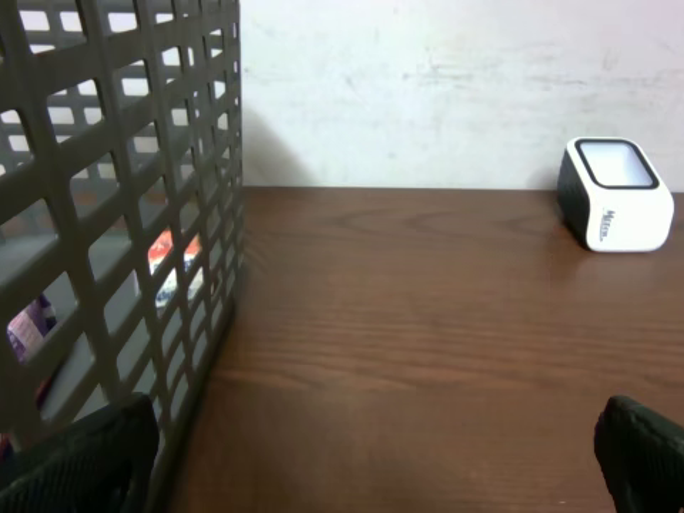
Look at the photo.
<question>Distance from camera to the spot at 476,287 minus distance to the spot at 32,275: what is it, in m? Number only.</question>
<answer>0.286</answer>
<question>Distance from camera to the spot at 371,275 minus distance to the spot at 549,317: what is it, in m? Number only.</question>
<answer>0.058</answer>
<question>Distance from camera to the spot at 396,120 minus distance to the spot at 124,485: what is it, in m? Number only.</question>
<answer>0.474</answer>
<question>The spot at 133,431 is how far from the camera, in m? Number only.</question>
<answer>0.092</answer>
<question>I'd like to know the distance between the spot at 32,275 and the spot at 476,287. (Unit: m) Number only.</question>
<answer>0.353</answer>
